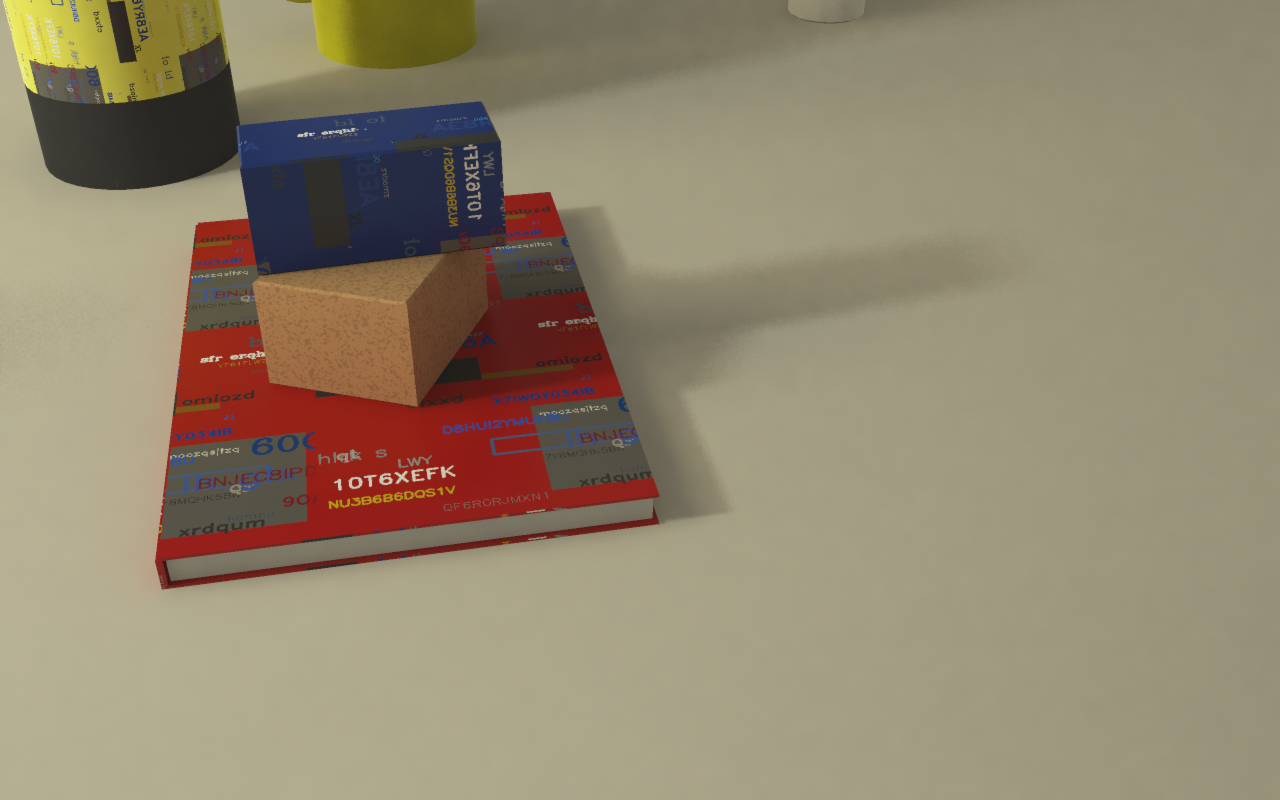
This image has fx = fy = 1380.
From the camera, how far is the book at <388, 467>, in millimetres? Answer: Approx. 421 millimetres.
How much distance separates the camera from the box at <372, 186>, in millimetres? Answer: Approx. 433 millimetres.
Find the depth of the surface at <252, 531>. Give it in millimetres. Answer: Approx. 396 millimetres.
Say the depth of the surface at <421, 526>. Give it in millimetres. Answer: Approx. 399 millimetres.
